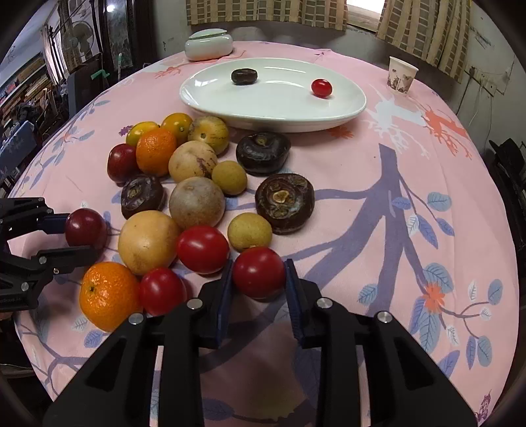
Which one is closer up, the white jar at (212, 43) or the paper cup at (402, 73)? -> the paper cup
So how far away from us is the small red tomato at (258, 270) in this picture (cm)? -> about 10.0 cm
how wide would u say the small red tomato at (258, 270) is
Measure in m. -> about 0.029 m
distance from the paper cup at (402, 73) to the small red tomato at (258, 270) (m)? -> about 0.481 m
